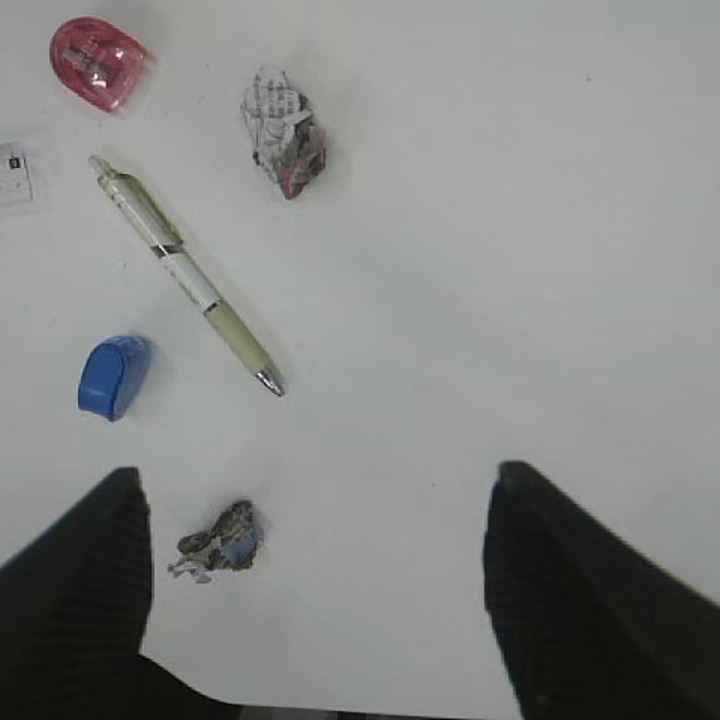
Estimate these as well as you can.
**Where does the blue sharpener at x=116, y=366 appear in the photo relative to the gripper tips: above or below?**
In the photo, the blue sharpener at x=116, y=366 is above the gripper tips.

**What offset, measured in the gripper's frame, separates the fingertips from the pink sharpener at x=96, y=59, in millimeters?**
The fingertips need to go 98 mm left, 46 mm up and 277 mm forward.

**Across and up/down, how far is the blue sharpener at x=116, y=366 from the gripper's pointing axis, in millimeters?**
The alignment correction needed for the blue sharpener at x=116, y=366 in gripper coordinates is 86 mm left and 79 mm down.

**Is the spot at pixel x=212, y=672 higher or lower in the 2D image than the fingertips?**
The spot at pixel x=212, y=672 is lower in the 2D image.

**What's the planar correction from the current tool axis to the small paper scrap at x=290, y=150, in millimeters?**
Adjust 6 mm left and 10 mm up.

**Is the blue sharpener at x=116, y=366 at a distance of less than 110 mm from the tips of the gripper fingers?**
no

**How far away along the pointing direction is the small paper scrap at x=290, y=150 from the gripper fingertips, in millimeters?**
It's 238 mm.

